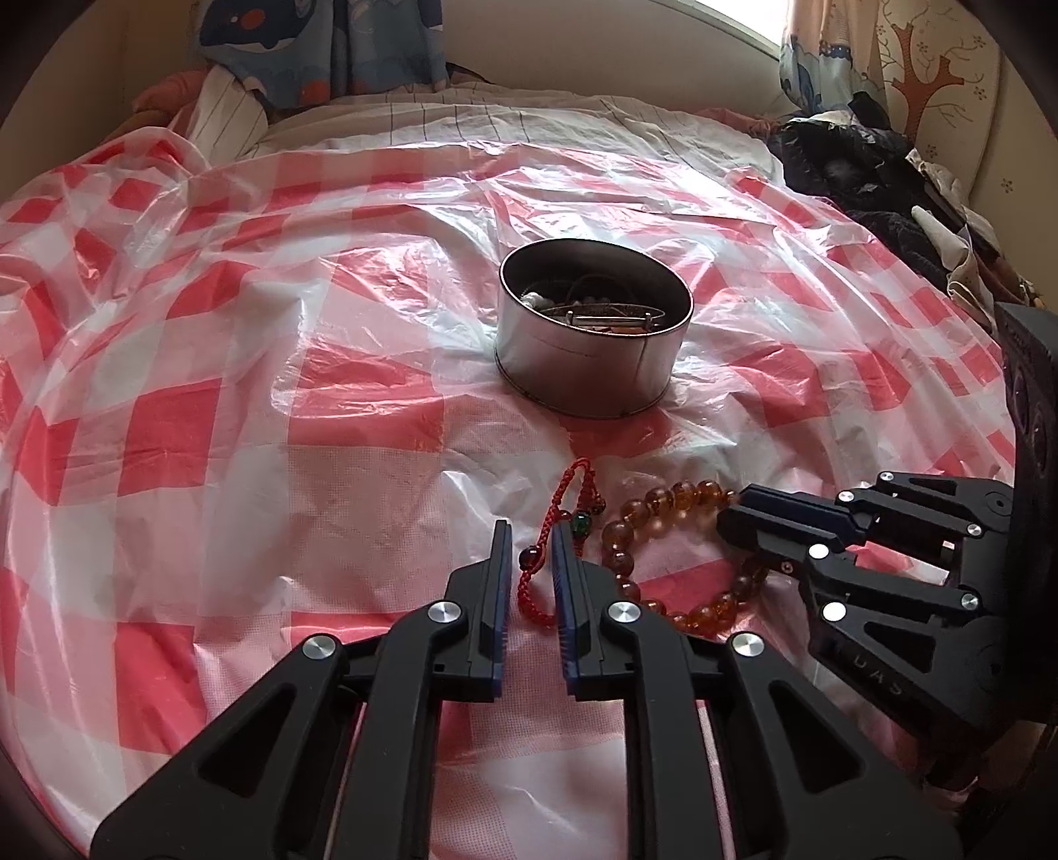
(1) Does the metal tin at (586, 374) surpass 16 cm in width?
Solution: No
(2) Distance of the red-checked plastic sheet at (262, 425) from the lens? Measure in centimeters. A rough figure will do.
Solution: 12 cm
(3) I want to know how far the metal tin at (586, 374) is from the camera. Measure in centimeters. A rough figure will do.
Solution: 17 cm
